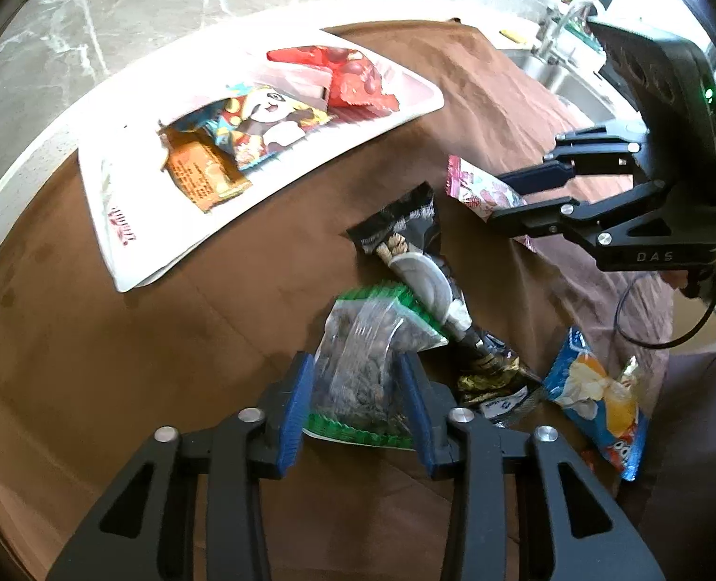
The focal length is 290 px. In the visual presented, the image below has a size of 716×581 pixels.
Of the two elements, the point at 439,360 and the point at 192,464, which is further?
the point at 439,360

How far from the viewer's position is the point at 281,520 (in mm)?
133

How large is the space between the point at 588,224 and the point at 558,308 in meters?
0.092

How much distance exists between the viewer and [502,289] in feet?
0.642

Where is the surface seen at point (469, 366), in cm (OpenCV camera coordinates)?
(6.4, 4.3, 15.3)

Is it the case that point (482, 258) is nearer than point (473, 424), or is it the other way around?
point (473, 424)

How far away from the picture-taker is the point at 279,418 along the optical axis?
2.96 inches

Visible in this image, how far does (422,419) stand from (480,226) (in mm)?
179

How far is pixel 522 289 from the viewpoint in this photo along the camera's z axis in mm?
197

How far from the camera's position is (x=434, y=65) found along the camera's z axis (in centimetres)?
34.2

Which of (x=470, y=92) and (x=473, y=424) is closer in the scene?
(x=473, y=424)

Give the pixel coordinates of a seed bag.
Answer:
[364,361]

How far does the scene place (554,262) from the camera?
21.1 centimetres

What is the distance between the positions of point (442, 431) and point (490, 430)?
14 millimetres

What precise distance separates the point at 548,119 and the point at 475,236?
39.4cm

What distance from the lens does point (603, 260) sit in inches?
4.55

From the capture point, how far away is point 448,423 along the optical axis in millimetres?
74

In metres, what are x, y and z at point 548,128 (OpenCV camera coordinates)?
(0.319, -0.270, 0.351)
